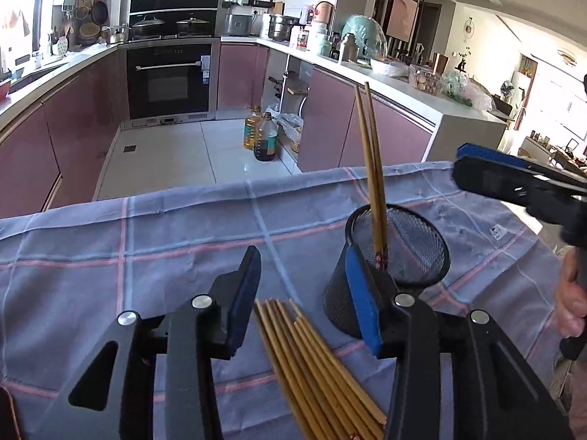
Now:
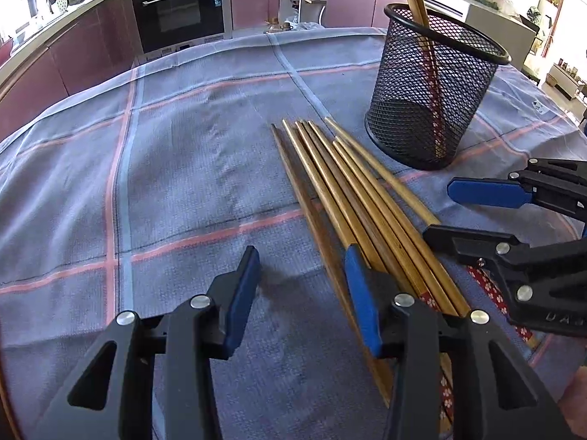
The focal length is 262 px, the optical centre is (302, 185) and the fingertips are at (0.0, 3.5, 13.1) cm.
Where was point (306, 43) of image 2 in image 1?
[280, 195]
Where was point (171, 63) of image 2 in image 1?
[158, 206]
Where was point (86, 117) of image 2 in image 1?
[82, 247]
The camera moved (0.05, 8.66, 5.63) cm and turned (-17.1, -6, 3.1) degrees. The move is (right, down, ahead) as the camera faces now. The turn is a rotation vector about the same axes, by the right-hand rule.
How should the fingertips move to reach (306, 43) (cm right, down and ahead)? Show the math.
In image 1: (280, 195)
Lens distortion: too large to triangulate
Depth by eye ≈ 28.9 cm
Right of the camera ≈ 0.5 cm
Down from the camera ≈ -17.5 cm
Offset = (right, down, depth) - fingertips = (0.5, -17.5, 28.9) - (0.0, 3.5, 13.1) = (0.5, -21.0, 15.8) cm
Between the fingers? no
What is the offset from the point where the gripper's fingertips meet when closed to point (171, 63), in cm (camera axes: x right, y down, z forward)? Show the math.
In image 1: (158, 206)
Lens distortion: too large to triangulate
Depth by eye ≈ 24.9 cm
Right of the camera ≈ -15.1 cm
Down from the camera ≈ -14.0 cm
Offset = (right, down, depth) - fingertips = (-15.1, -14.0, 24.9) - (0.0, 3.5, 13.1) = (-15.1, -17.5, 11.8) cm
Between the fingers? no
